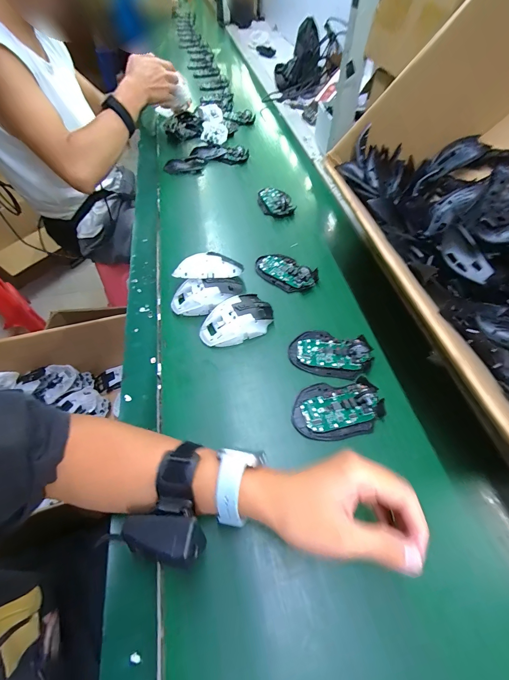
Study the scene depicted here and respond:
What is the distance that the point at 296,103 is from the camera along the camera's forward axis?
40.56 inches

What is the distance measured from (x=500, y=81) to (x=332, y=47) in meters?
0.848

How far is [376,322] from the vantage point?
2.224ft

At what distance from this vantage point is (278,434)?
365 mm

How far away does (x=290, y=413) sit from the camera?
0.382m

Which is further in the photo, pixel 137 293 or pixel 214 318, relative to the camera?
pixel 137 293

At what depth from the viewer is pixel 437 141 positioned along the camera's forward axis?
517mm

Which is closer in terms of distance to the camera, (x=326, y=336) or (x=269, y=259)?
(x=326, y=336)

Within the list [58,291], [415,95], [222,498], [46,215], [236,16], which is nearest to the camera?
[222,498]

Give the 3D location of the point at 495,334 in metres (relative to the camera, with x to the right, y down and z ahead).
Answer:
(0.292, -0.007, 0.362)

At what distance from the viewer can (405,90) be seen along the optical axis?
1.437ft

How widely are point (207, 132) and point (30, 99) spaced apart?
0.390m

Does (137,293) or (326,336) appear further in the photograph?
(137,293)

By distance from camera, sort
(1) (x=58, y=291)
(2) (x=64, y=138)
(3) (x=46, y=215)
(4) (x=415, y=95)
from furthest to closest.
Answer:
(1) (x=58, y=291)
(3) (x=46, y=215)
(2) (x=64, y=138)
(4) (x=415, y=95)

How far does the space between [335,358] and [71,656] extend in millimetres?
476

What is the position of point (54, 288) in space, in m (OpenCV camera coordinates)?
(-1.043, -0.270, 1.561)

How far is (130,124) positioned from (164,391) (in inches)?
22.91

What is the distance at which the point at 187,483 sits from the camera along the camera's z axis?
10.74 inches

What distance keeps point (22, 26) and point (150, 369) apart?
988mm

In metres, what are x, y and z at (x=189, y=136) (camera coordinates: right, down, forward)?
(-0.184, -0.576, 0.846)

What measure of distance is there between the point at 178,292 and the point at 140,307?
0.068 m

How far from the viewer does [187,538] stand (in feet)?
0.791

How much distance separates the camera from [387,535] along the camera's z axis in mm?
229
